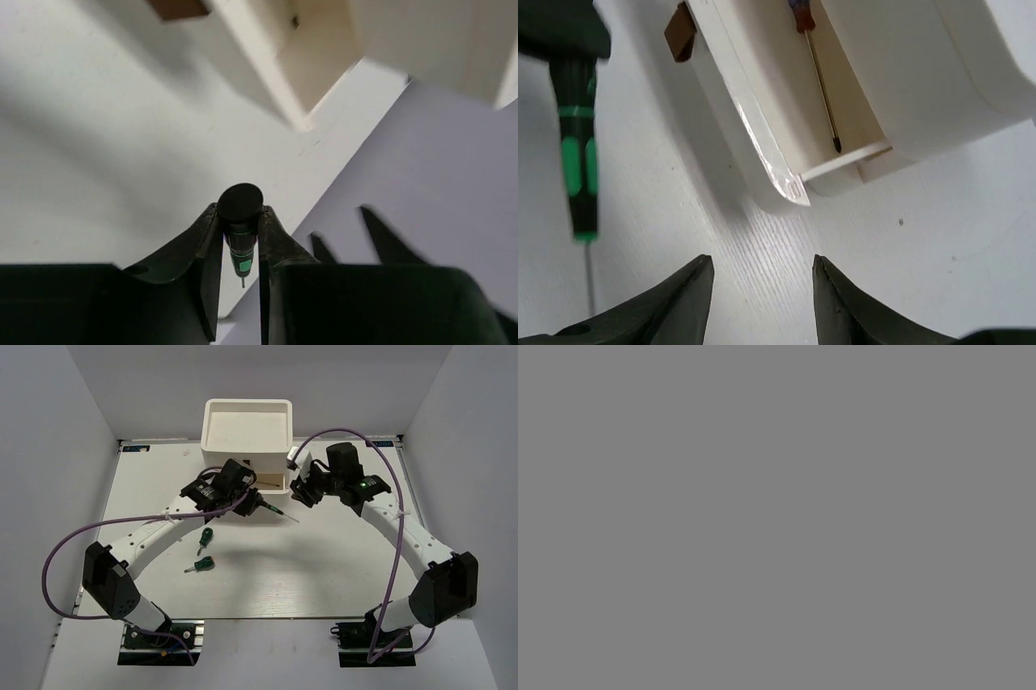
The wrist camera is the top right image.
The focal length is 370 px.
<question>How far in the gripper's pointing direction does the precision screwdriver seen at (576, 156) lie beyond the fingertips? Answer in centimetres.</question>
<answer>2.7 centimetres</answer>
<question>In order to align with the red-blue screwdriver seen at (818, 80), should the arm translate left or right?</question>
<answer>right</answer>
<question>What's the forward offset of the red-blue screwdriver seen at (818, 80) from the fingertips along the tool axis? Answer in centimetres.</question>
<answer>18.6 centimetres</answer>
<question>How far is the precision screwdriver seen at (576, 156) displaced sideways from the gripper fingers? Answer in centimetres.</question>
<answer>7.1 centimetres left</answer>
